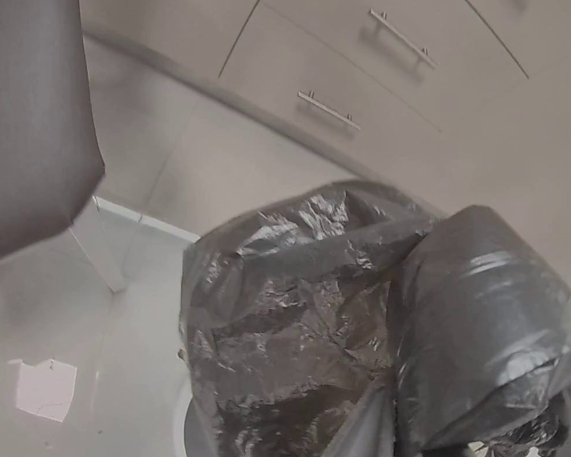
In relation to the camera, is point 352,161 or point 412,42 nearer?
point 412,42

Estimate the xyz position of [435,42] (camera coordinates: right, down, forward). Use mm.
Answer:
(232, -322, 417)

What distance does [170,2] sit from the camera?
49.1cm

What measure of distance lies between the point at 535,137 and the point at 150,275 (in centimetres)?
85.9

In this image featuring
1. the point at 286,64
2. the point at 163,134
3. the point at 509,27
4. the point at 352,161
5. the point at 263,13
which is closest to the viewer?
the point at 509,27

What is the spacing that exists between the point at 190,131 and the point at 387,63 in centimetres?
45.7

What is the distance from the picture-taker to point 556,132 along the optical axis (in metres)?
0.458

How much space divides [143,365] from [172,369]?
53 millimetres

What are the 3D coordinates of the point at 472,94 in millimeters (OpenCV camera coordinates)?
(347, -271, 477)

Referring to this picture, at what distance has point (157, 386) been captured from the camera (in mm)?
521

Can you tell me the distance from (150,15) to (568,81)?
81.3 centimetres

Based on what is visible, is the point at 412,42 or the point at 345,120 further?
the point at 345,120

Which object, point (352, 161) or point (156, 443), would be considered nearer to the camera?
point (156, 443)

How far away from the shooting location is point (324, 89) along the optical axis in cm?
59.6

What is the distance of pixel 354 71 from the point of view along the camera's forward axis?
53.3cm

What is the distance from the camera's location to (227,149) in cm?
73.1

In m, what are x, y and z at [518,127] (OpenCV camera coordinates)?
(0.488, -0.228, 0.498)

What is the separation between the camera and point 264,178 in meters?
0.755

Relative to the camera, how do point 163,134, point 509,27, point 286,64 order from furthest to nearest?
point 163,134 → point 286,64 → point 509,27

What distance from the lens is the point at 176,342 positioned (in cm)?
56.7

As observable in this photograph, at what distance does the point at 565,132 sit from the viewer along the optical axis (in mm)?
447

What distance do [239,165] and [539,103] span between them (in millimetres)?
680

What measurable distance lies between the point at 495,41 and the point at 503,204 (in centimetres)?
57.2
